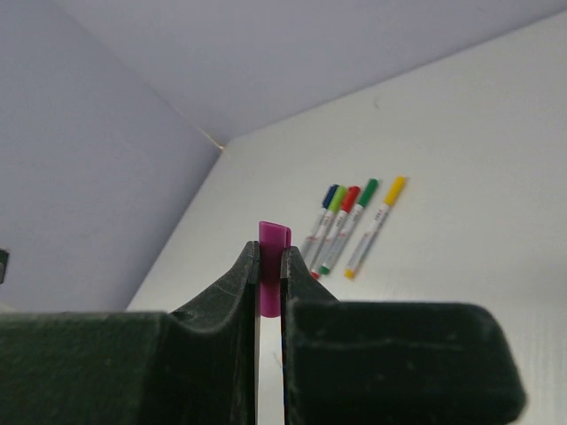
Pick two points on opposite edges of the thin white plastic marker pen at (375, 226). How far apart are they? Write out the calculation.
True size ~ 13.9 cm
Opposite edges: (347, 276), (403, 177)
Size in the image = sqrt((403 - 347)**2 + (276 - 177)**2) = 114 px
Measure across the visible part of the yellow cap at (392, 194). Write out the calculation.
True size ~ 4.2 cm
Opposite edges: (387, 205), (403, 176)
Size in the image = sqrt((403 - 387)**2 + (205 - 176)**2) = 33 px
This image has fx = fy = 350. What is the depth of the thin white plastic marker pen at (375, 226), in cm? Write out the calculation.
Depth = focal length * true size / size in the image = 350 * 13.9 / 114 = 42.7 cm
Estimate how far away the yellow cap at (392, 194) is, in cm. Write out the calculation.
Depth = focal length * true size / size in the image = 350 * 4.2 / 33 = 44.5 cm
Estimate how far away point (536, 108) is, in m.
0.37
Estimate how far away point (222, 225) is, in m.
0.68
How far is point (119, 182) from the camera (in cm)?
79.9
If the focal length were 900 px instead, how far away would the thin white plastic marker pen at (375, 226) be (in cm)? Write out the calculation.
Depth = focal length * true size / size in the image = 900 * 13.9 / 114 = 109.7 cm
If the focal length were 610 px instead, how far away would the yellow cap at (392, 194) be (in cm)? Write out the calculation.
Depth = focal length * true size / size in the image = 610 * 4.2 / 33 = 77.6 cm
